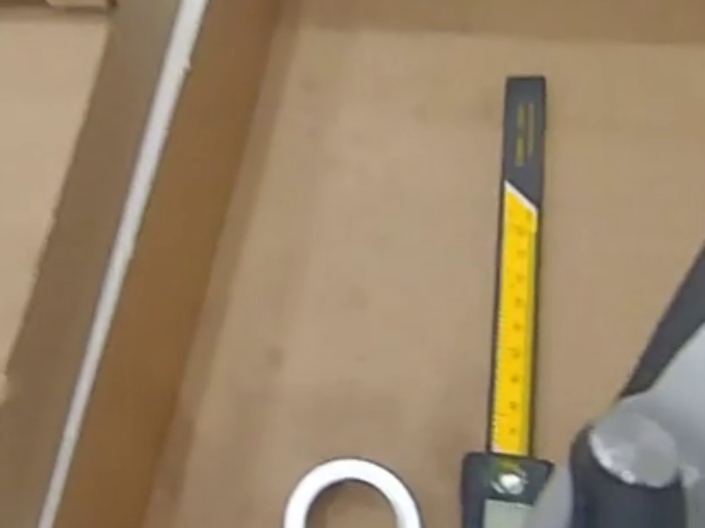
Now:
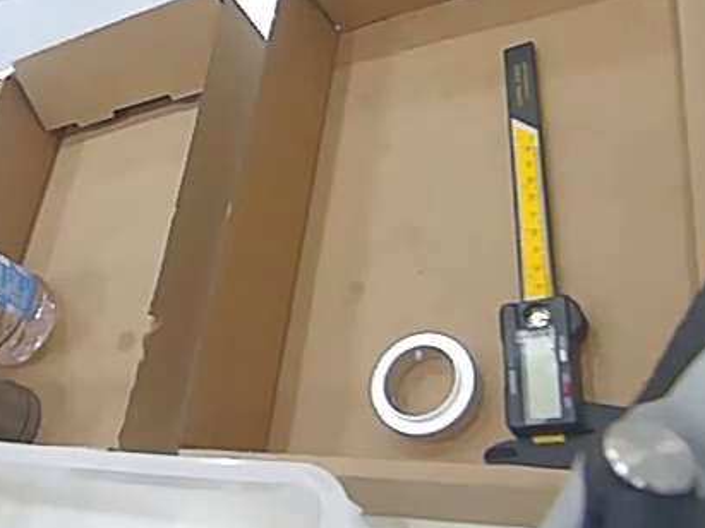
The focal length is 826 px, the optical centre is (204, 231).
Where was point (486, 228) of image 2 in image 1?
[450, 321]
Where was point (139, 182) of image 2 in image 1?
out of view
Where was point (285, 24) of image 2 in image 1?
out of view
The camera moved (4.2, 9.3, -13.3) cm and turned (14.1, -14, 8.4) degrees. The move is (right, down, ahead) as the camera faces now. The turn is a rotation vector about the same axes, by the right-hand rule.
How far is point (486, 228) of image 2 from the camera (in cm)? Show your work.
Match in image 1: (450, 321)
Lens distortion: small
Without the rotation = (450, 321) rotated by (-14.1, 14, -8.4) degrees = (745, 500)
Parallax in y = 500 - 228 = 272 px
Pixels from centre = 500 - 231 = 269 px
Depth = (focal length · move down - pixels from centre · move ahead) / parallax = (826 · 9.3 - 269 · (-13.3)) / 272 = (7681.8 - (-3577.7)) / 272 = 11259.5 / 272 = 41.4 cm
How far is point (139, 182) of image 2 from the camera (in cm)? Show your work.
Match in image 1: out of view, so can't triangulate
Estimated depth ≈ 59.8 cm
